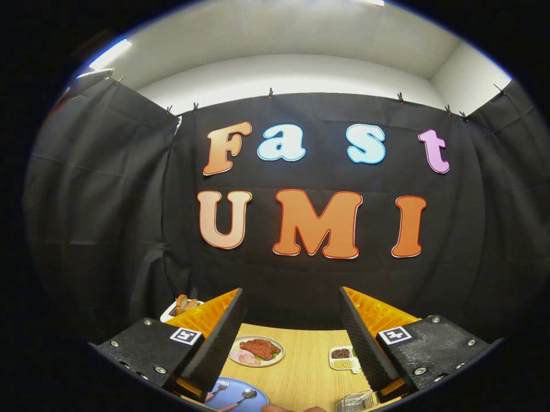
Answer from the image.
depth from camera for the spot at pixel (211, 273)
0.834m from the camera.
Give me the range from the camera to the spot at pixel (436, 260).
It's about 0.564m away.
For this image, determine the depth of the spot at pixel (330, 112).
0.783m.
